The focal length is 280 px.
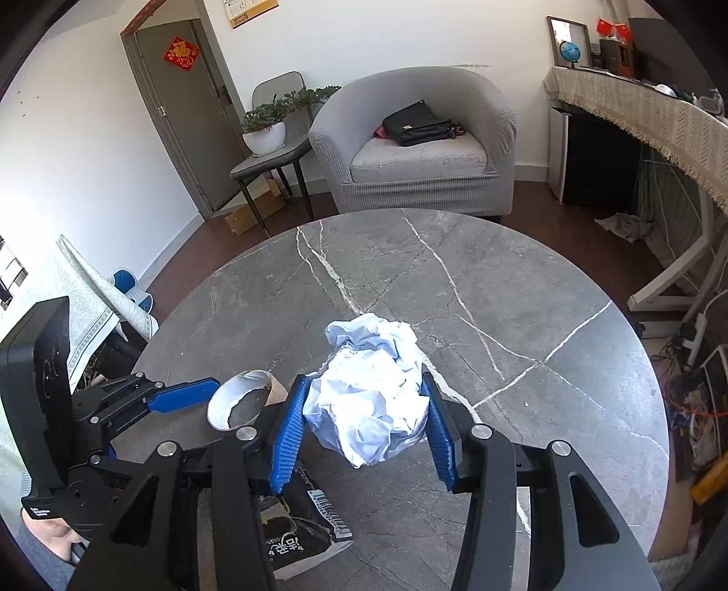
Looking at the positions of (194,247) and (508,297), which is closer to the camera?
(508,297)

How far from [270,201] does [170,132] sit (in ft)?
3.96

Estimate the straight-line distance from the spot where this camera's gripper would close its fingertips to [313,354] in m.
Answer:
0.08

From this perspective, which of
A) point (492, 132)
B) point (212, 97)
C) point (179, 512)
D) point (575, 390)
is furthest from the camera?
point (212, 97)

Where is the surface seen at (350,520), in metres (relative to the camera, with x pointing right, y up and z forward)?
(-0.007, -0.113, 0.116)

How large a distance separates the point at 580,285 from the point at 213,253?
1807mm

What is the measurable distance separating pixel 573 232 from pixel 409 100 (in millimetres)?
950

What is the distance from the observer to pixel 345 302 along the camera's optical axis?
0.22m

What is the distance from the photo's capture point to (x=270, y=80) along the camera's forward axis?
110.6cm

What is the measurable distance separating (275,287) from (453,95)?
1.14 metres

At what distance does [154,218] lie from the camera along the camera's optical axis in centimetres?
160.2

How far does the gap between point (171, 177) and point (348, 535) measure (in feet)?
8.09

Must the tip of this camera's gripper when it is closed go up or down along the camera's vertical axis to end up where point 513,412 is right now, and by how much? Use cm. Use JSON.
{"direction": "down", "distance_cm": 2.3}

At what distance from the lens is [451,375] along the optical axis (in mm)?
160

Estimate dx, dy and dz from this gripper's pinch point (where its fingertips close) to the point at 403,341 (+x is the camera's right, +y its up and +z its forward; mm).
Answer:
(15, 23, -20)

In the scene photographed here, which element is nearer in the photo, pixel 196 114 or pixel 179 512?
pixel 179 512

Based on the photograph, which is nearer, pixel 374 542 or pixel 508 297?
pixel 374 542

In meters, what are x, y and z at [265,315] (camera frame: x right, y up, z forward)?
(-0.087, -0.008, 0.238)

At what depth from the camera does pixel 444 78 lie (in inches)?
34.41

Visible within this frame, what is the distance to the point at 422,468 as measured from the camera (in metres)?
0.13

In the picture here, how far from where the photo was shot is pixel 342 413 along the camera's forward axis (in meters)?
0.09

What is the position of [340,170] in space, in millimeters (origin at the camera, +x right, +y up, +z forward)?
(-81, 476, 895)

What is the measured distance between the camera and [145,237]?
155.7 centimetres

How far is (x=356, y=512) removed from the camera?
118 millimetres

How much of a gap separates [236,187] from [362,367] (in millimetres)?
2751

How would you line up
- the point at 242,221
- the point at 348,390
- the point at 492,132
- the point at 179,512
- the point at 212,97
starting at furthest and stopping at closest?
the point at 212,97 > the point at 242,221 > the point at 492,132 > the point at 348,390 > the point at 179,512

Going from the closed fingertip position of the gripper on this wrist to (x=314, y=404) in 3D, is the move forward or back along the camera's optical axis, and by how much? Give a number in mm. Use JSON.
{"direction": "back", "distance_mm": 30}
